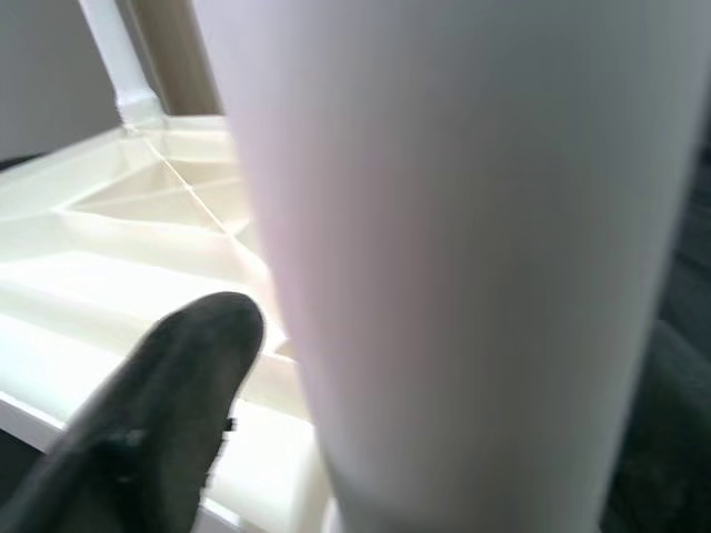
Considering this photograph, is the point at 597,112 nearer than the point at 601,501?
Yes

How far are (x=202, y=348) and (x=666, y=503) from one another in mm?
71

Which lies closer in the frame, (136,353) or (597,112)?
(597,112)

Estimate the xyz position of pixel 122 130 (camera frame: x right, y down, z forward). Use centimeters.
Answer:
(-20.5, -11.5, 39.1)

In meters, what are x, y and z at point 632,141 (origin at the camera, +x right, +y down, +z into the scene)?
(0.030, -0.013, 0.049)

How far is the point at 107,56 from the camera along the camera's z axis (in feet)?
1.29

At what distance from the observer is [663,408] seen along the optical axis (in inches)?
2.48

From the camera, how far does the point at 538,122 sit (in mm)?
46

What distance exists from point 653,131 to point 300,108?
41 millimetres

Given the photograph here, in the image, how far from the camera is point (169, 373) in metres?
0.07

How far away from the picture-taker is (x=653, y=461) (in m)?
0.06

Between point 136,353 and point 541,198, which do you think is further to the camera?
point 136,353

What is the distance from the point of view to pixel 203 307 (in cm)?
8.2

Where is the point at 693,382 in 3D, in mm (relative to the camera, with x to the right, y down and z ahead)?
(47, 17, 62)

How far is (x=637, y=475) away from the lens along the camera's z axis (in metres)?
0.07

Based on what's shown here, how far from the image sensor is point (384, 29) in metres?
0.05

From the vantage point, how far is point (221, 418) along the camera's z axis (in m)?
0.07

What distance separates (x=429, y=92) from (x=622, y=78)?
2.0 cm

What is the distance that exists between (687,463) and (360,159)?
0.06 meters

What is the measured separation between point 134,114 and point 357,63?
0.42 m

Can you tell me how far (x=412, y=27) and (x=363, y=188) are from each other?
18 millimetres
